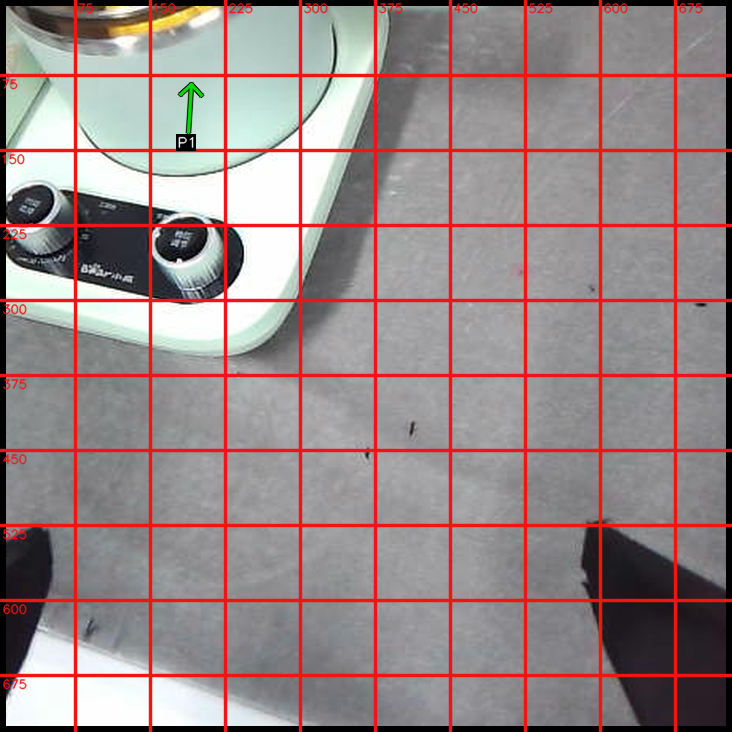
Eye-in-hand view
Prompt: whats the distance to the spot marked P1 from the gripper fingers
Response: about 27.3 cm

